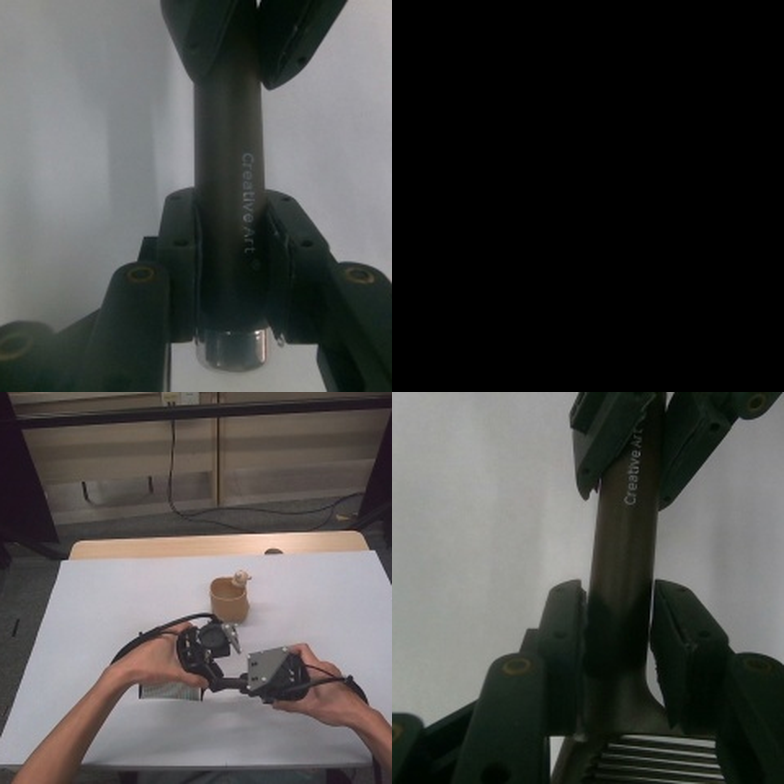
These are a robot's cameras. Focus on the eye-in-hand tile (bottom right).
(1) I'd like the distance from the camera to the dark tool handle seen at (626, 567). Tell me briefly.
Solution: Depth: 8.6 cm.
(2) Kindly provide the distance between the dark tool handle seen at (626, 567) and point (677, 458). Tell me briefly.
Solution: ~3.3 cm
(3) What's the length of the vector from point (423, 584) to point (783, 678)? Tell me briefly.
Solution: approx 14.8 cm
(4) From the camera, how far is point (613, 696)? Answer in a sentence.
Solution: I'd estimate 8.5 cm.
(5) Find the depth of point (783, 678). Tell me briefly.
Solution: Depth: 6.5 cm.
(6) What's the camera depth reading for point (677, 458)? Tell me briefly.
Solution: 9.4 cm.
